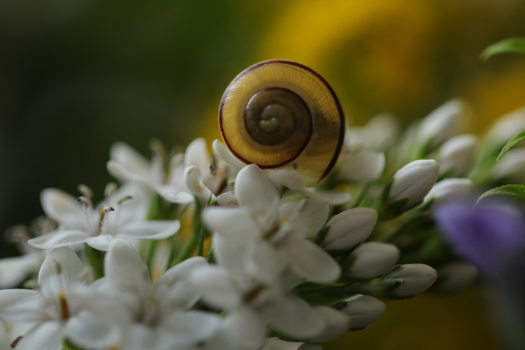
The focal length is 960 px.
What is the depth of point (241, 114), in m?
0.078
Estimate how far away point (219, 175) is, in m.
0.084
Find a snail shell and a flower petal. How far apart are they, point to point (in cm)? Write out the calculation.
Snail shell: pixel (283, 118), depth ≈ 7.7 cm
Flower petal: pixel (149, 230), depth ≈ 8.4 cm
Offset across the image ≈ 1.5 cm
Depth offset = 8.4 − 7.7 = 0.7 cm
Total distance = √(offset across the image² + depth offset²) = √(1.5² + 0.7²) = 1.7 cm
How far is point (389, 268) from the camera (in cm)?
8.2
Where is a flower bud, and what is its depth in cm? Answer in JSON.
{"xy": [350, 228], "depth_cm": 8.0}
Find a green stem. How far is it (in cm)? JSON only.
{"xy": [194, 235], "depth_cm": 8.6}
